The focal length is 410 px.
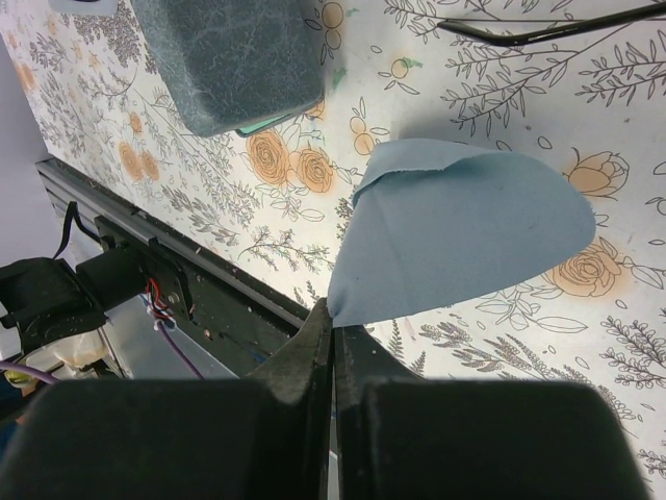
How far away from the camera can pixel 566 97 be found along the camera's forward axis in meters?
0.143

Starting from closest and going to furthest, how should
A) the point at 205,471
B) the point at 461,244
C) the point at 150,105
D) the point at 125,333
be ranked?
the point at 205,471 < the point at 461,244 < the point at 150,105 < the point at 125,333

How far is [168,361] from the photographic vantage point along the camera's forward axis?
25.15 inches

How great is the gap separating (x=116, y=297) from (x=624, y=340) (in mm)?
473

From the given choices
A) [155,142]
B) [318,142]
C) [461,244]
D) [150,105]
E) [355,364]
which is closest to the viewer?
[355,364]

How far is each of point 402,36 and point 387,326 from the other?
165 mm

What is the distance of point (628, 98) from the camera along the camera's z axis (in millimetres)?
133

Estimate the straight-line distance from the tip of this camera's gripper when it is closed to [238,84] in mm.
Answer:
99

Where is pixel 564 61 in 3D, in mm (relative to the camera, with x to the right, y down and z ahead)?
(79, -67, 139)

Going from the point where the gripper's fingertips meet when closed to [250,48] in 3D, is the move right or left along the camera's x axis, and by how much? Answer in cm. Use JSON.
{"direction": "left", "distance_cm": 3.4}

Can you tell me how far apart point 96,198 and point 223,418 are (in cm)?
57.8

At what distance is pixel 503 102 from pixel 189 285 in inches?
14.67

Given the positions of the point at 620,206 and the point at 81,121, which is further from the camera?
the point at 81,121

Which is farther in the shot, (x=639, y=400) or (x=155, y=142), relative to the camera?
(x=155, y=142)

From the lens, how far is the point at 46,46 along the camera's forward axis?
0.414 m

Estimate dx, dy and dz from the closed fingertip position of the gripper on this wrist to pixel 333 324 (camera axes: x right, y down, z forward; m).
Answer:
(0.001, 0.000, -0.037)

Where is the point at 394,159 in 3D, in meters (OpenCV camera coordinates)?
(0.023, -0.037, 0.159)

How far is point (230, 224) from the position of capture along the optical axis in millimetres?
331

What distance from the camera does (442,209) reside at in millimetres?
138

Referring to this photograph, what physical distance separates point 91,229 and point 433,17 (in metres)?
0.581

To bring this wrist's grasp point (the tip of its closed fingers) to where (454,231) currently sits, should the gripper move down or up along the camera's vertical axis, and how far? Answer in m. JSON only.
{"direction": "up", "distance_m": 0.027}

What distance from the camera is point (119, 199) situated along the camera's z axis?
472mm

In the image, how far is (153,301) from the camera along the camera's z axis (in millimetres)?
510

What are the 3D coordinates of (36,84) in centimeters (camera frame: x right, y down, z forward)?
(-35.9, -20.3, 48.2)

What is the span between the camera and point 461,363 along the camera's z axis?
23.3 cm

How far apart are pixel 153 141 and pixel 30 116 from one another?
0.409 meters

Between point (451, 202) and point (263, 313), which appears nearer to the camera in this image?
point (451, 202)
